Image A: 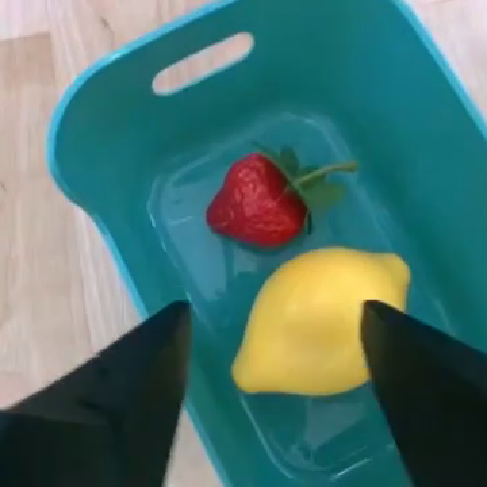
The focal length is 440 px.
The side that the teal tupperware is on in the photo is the right.
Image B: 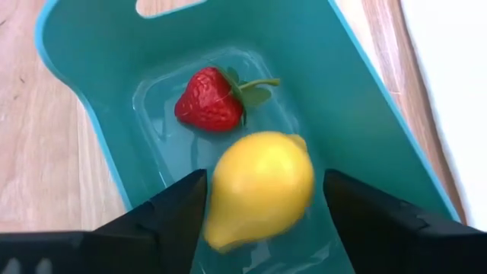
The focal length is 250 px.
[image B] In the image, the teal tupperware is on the left.
